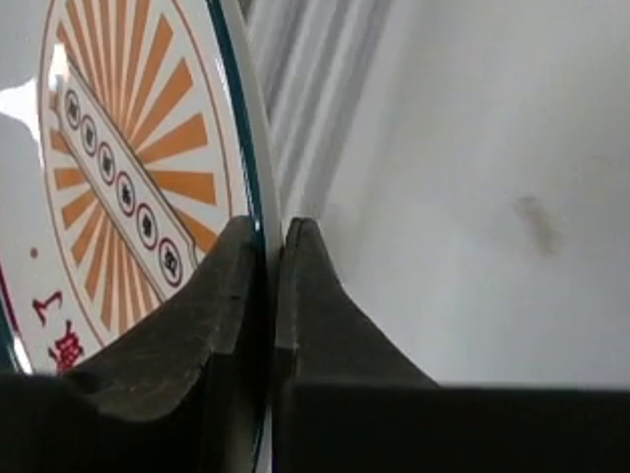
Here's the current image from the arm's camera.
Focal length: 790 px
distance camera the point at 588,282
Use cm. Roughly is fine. 29
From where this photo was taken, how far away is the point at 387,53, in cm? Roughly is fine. 44
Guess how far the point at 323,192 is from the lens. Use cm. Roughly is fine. 48
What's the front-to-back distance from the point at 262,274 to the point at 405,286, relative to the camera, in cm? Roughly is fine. 28
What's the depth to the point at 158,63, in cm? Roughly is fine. 19
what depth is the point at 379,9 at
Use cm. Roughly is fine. 46
